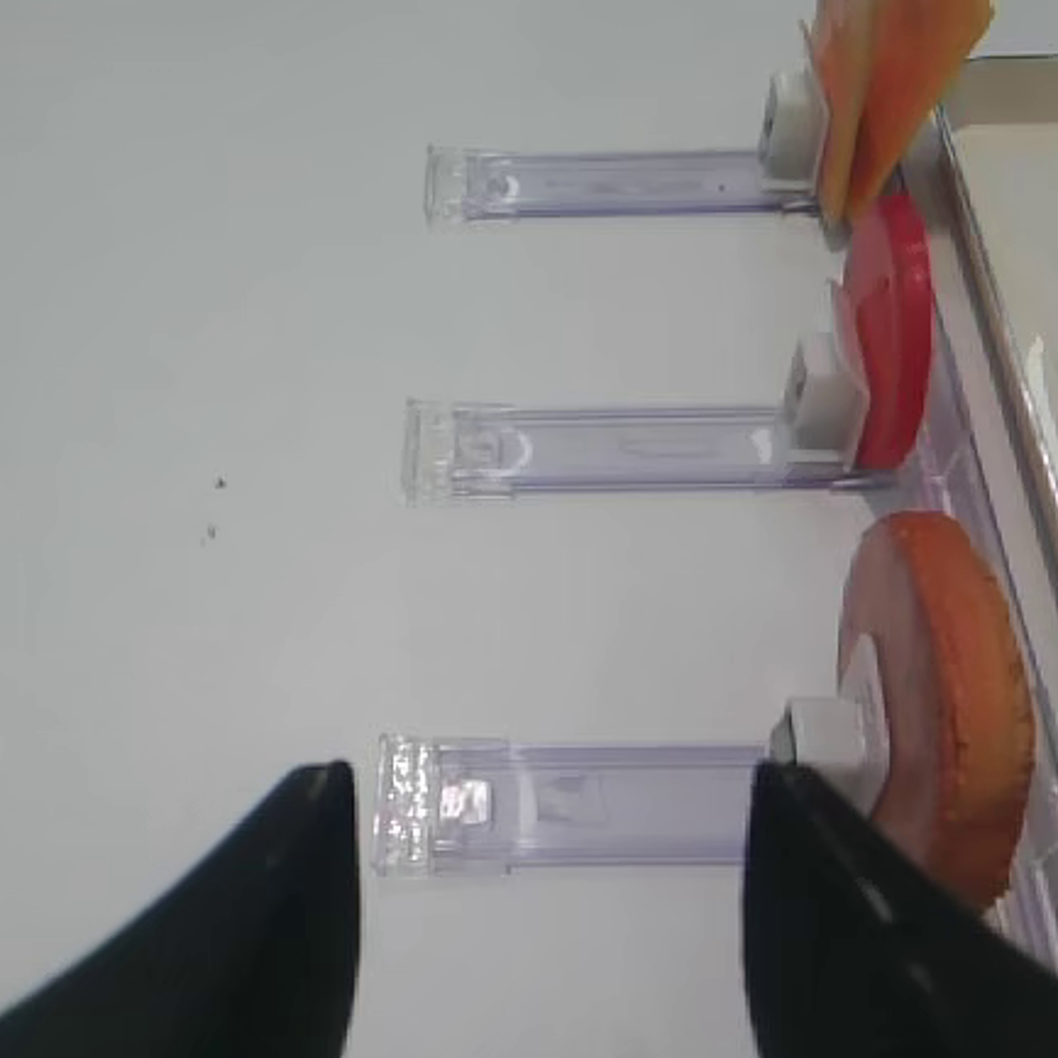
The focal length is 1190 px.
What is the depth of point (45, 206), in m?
0.48
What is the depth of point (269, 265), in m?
0.46
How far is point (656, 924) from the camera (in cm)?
31.0
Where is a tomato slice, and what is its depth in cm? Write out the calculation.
Location: (890, 299)
Opposite edges: (888, 196), (888, 467)
Size in the image = 467 − 196 = 271 px
Physical size ≈ 7.9 cm
Distance = focal length × physical size / size in the image = 1190 × 7.9 / 271 = 34.7 cm
